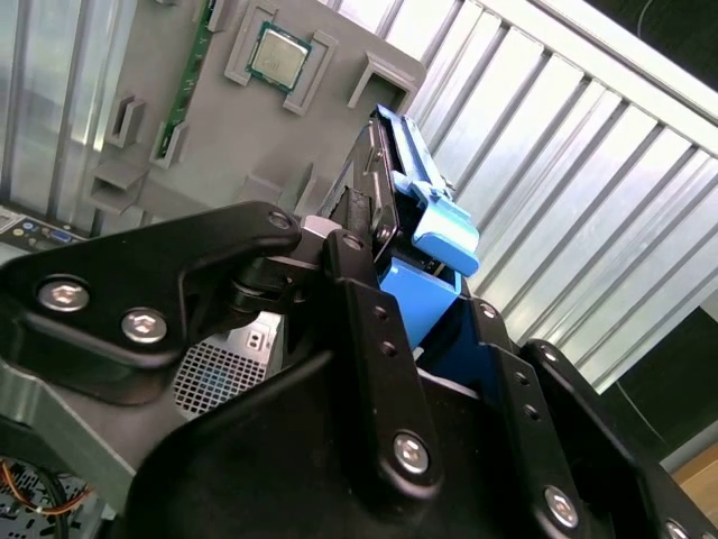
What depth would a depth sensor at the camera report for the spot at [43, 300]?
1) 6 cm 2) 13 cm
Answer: 1
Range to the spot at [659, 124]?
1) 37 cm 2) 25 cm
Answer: 1
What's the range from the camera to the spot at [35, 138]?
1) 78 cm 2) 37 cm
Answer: 2
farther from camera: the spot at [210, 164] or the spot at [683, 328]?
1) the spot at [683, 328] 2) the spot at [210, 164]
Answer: 1
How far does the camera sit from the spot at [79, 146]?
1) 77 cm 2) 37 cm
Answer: 2
